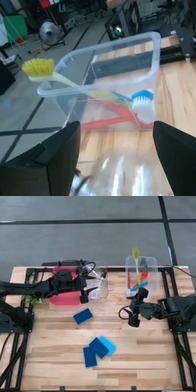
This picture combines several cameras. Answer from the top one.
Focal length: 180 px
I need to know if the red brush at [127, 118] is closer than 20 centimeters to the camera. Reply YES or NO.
NO
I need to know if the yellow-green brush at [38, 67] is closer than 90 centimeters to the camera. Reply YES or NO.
YES
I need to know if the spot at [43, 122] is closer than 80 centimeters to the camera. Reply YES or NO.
NO
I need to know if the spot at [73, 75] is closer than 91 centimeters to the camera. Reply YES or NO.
YES
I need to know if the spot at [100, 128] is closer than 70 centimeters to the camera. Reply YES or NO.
YES
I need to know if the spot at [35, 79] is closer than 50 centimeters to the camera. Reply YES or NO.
YES
